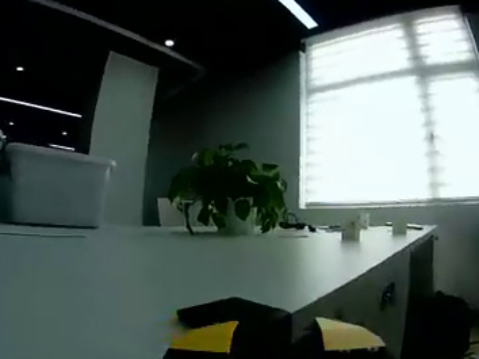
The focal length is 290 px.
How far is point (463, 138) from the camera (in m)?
1.898
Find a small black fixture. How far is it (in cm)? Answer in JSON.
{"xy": [232, 314], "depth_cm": 14.6}
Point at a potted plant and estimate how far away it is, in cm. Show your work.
Pixel: (229, 190)
Edges: (169, 189), (286, 186)
Size in the image = sqrt((286 - 169)^2 + (189 - 186)^2) = 117 px
True size ≈ 41.6 cm
Depth = focal length * true size / size in the image = 290 * 41.6 / 117 = 103.1 cm
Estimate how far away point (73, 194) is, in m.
0.754
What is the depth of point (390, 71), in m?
2.320
